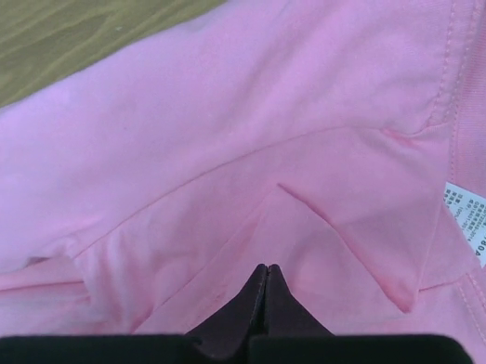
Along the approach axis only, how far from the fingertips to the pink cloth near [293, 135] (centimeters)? about 5.7 cm
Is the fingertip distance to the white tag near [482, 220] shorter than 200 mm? yes
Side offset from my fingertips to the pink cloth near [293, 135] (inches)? right by 0.5 in
